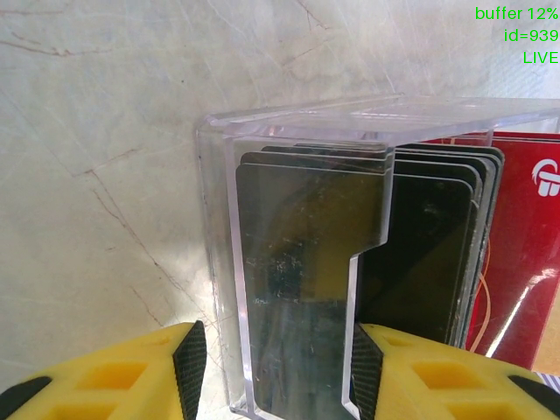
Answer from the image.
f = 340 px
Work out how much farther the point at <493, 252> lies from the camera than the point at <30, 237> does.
3.6 cm, approximately.
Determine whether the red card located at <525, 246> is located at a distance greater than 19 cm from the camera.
No
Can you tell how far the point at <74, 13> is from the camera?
Maybe 6.6 cm.
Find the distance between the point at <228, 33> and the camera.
8.7 cm.
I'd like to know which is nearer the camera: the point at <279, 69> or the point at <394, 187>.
The point at <394, 187> is closer.
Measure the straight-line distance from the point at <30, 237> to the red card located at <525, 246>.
Just about 13.1 cm.
